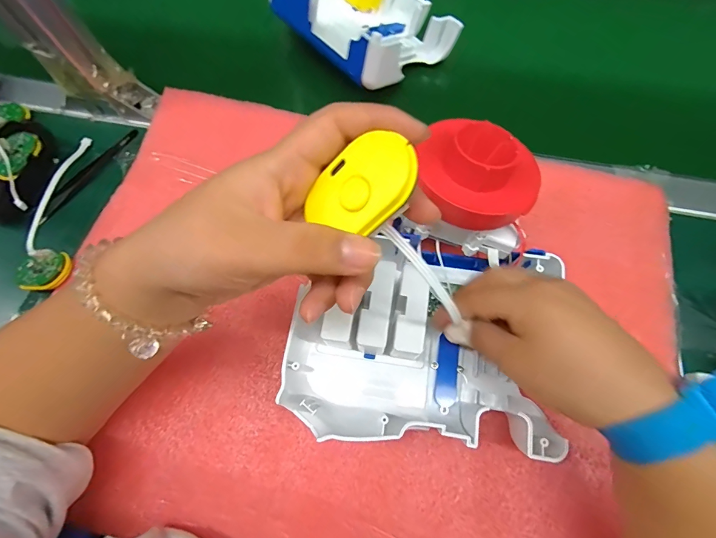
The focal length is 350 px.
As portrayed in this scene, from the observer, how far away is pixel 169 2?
24.18 inches

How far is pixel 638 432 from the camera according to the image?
156mm

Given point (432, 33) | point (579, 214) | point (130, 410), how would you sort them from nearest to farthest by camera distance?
point (130, 410) → point (579, 214) → point (432, 33)

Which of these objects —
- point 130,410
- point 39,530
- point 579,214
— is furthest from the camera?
point 579,214

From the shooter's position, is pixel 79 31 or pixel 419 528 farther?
pixel 79 31

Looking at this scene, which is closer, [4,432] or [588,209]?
[4,432]

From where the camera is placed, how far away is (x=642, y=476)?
18.5 centimetres

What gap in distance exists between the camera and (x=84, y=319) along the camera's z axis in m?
0.214

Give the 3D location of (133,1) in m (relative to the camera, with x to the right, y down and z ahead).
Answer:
(-0.388, -0.462, 0.607)

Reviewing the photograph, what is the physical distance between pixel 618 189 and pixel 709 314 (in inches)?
5.11

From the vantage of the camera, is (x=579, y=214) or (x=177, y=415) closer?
(x=177, y=415)

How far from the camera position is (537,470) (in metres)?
0.251

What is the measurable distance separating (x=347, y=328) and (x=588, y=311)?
13.4cm

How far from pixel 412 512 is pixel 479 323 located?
141 mm

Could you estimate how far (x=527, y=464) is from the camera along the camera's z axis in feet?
0.828

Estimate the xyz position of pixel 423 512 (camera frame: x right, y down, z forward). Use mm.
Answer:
(45, 169, 243)

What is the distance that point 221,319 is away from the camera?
0.298 metres

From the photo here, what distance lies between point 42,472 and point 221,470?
0.103 m

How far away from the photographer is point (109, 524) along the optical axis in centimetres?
24.9

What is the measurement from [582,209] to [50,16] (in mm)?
498

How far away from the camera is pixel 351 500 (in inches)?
9.76

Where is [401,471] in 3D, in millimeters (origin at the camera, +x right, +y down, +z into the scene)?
(31, 146, 253)

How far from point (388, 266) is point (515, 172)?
0.100 metres
